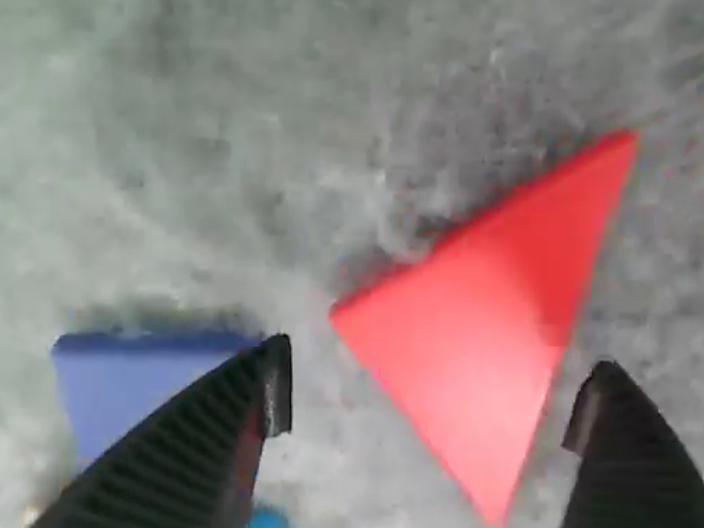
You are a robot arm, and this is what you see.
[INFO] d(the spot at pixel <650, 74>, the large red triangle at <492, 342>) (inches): 2.4
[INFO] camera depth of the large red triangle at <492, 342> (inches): 5.4
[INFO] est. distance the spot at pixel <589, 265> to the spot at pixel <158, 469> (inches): 3.6
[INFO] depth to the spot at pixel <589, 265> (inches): 5.1
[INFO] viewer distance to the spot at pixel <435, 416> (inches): 5.7
